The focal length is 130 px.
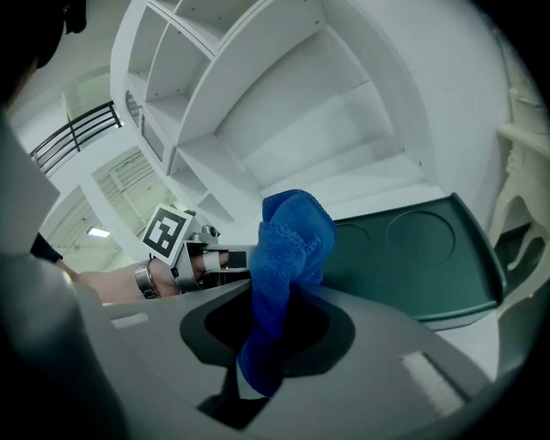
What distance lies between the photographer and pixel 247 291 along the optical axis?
0.085 m

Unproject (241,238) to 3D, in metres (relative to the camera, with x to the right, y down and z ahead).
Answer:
(-0.149, 0.097, 0.590)

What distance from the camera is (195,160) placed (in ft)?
1.699

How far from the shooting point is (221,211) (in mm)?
826

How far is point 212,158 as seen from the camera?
0.583 m

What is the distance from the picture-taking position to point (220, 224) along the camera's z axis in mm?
841

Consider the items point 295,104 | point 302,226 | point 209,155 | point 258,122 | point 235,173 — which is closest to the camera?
point 302,226

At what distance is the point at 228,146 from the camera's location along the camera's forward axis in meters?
0.649

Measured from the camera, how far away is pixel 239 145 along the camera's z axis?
638 millimetres

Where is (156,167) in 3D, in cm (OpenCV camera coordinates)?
(-151.2, -65.1, 127.7)

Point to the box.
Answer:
(412, 253)

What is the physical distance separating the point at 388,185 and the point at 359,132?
0.245 metres

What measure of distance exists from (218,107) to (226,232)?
663 mm

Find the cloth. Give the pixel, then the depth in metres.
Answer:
[289,244], 0.088 metres

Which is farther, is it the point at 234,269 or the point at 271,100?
the point at 271,100

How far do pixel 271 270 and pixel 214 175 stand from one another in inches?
24.44

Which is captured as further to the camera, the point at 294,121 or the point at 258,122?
the point at 258,122

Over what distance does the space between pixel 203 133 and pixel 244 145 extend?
0.221 metres

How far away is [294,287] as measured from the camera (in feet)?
0.277
